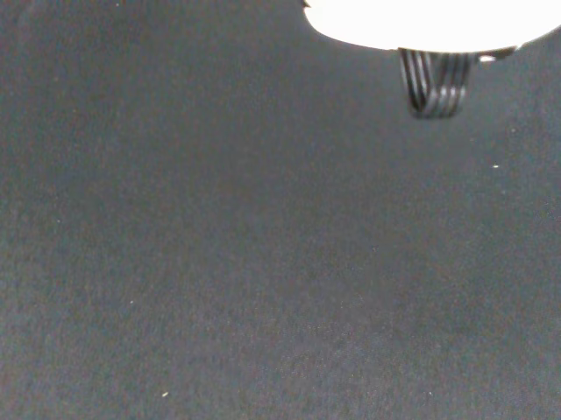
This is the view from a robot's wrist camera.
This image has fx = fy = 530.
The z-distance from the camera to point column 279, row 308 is 244 mm.
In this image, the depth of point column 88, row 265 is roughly 245 mm.
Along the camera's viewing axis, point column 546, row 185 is 245 mm out.
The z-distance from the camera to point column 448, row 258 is 245 mm.
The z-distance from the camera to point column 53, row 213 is 245 mm.
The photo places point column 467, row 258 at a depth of 245 mm.
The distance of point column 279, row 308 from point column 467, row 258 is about 89 mm.
